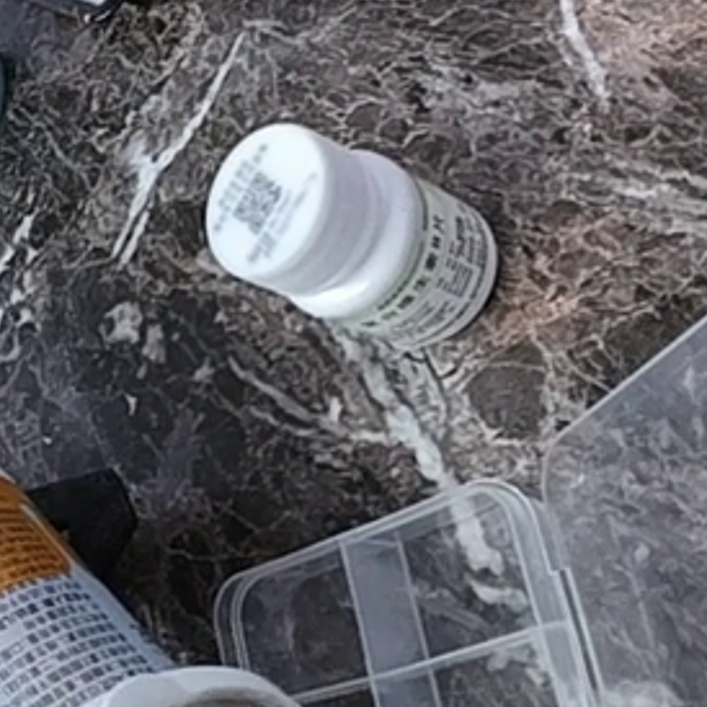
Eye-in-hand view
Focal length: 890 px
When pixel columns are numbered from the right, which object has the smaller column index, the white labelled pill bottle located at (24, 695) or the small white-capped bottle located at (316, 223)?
The small white-capped bottle.

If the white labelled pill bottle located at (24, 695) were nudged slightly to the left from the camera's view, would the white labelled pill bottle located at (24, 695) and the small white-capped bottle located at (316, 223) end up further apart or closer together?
Further apart.

